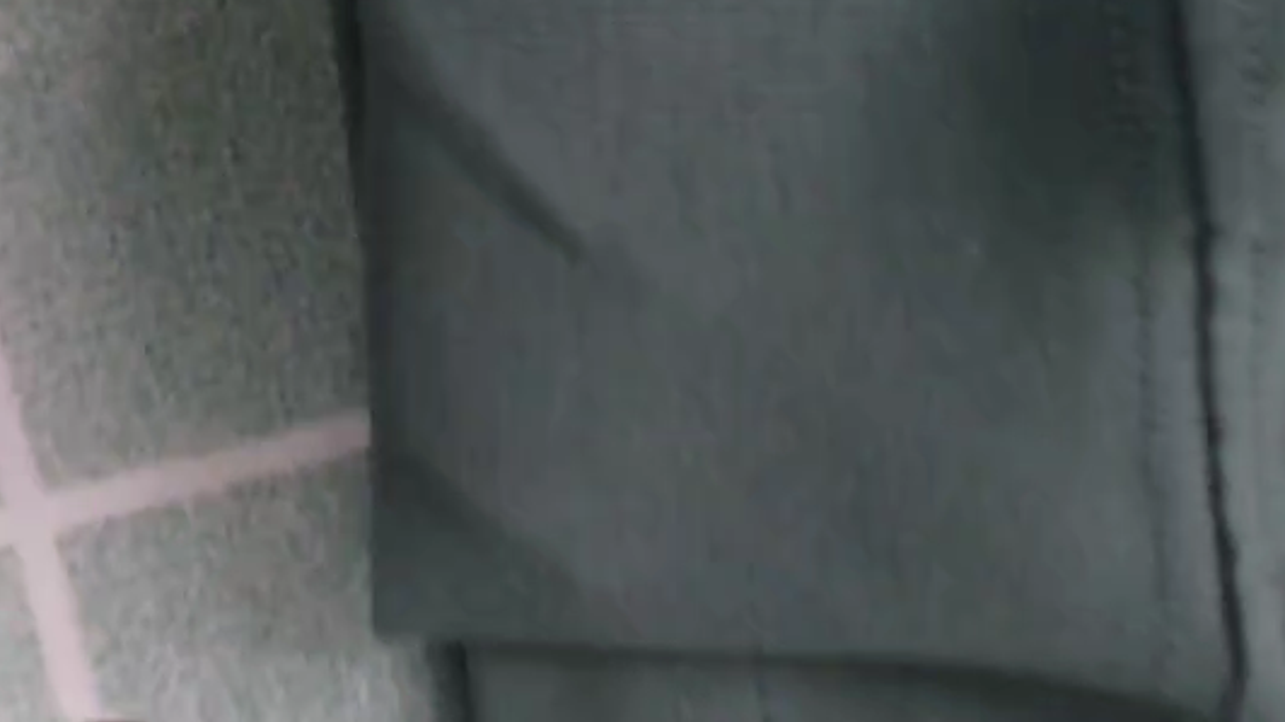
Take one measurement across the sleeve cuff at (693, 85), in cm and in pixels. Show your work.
True size ≈ 5.8 cm
Edges: (349, 115), (1182, 44)
Size in the image = sqrt((1182 - 349)^2 + (115 - 44)^2) = 836 px
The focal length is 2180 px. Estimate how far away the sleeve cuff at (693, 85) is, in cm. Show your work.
Distance from the camera = focal length * true size / size in the image = 2180 * 5.8 / 836 = 15.1 cm
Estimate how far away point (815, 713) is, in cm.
15.2
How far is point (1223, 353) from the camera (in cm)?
15.3
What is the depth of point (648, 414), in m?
0.15
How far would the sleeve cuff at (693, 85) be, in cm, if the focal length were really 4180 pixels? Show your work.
Distance from the camera = focal length * true size / size in the image = 4180 * 5.8 / 836 = 29.0 cm
